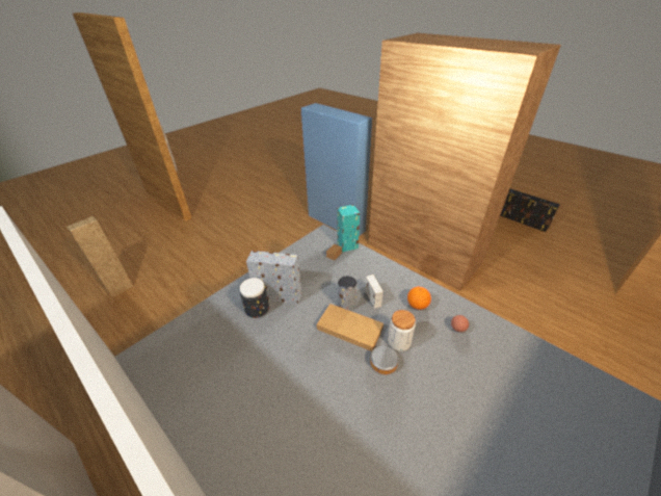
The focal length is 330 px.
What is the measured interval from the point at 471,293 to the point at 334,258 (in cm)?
136.3

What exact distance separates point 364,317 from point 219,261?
1806 millimetres

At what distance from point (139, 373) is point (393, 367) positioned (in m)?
0.783

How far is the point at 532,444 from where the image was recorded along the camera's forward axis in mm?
861

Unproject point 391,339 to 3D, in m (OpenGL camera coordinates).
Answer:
(0.195, -0.293, -1.067)

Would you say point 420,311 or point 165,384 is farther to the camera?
point 420,311

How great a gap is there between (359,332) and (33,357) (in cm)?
212.0

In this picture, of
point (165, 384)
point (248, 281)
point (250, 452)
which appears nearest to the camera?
point (250, 452)

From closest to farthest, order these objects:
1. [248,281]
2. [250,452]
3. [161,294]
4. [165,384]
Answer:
[250,452], [165,384], [248,281], [161,294]

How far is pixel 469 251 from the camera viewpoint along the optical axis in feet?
7.029

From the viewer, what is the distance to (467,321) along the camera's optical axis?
1.105m

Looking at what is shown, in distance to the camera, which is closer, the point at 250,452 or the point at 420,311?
the point at 250,452

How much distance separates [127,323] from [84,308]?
0.388m

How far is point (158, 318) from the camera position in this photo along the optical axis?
2216 mm

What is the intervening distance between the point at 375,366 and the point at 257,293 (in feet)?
1.476

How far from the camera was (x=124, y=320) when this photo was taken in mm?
2208

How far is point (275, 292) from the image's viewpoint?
1.223 meters

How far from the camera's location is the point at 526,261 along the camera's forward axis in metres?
2.585

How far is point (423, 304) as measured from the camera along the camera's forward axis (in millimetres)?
1167

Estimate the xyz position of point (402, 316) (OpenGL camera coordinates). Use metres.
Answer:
(0.224, -0.213, -1.034)

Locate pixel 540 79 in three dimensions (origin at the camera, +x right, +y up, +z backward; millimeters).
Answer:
(1030, 824, -1634)

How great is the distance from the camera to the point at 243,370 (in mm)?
1037

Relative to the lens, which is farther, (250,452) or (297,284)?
(297,284)
